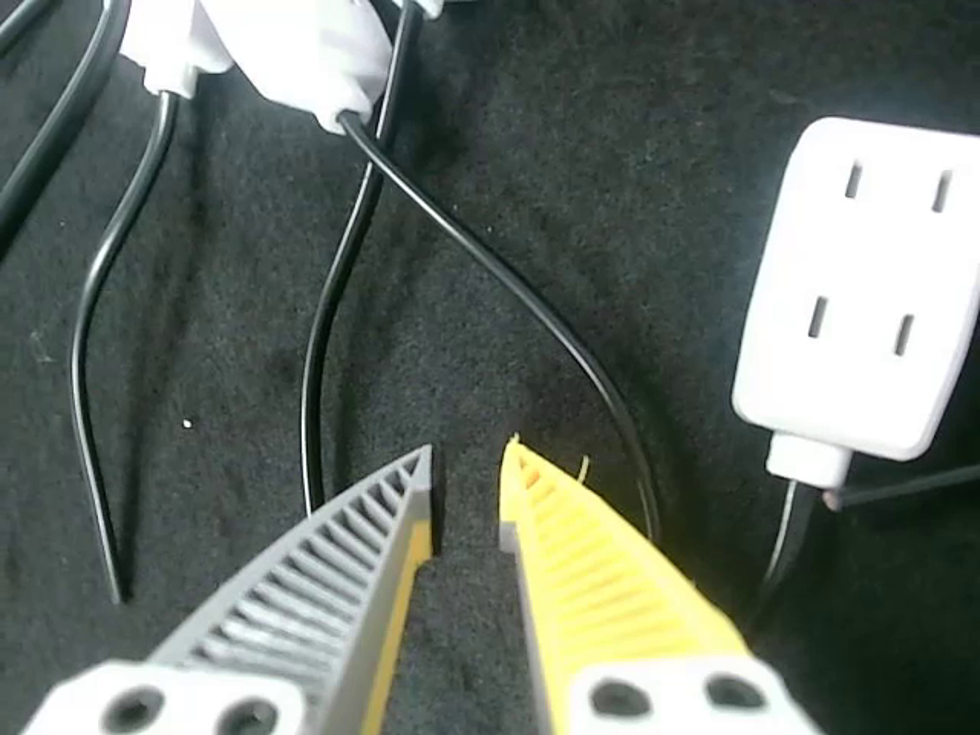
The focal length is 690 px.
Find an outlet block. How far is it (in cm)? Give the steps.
Pixel: (865, 293)
Endpoints: (817, 485), (912, 127)
Apparent size = √((912 - 817)² + (485 - 127)²) = 370 px
Physical size ≈ 5.6 cm
Distance from the camera = focal length · physical size / apparent size = 690 · 5.6 / 370 = 10.4 cm
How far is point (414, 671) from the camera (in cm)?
15.5
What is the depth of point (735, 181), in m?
0.132
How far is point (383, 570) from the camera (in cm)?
9.6
